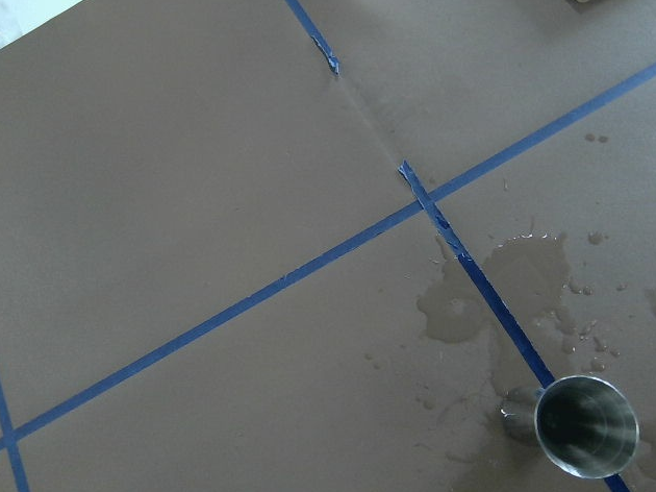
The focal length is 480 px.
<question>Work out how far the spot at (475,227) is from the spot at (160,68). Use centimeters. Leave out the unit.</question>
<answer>34.5</answer>
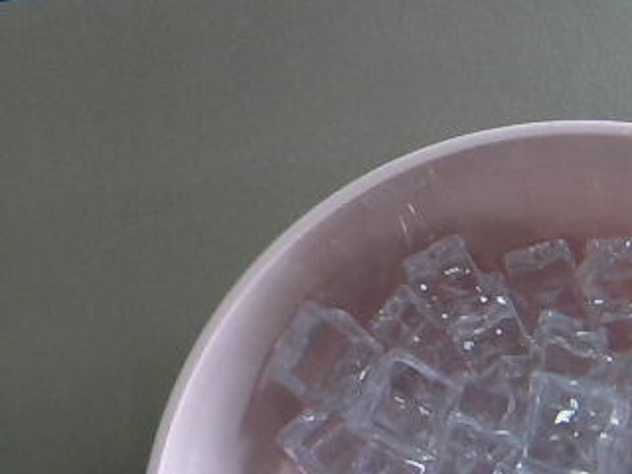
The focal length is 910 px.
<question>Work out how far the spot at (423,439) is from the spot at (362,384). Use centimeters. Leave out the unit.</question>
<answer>2.2</answer>
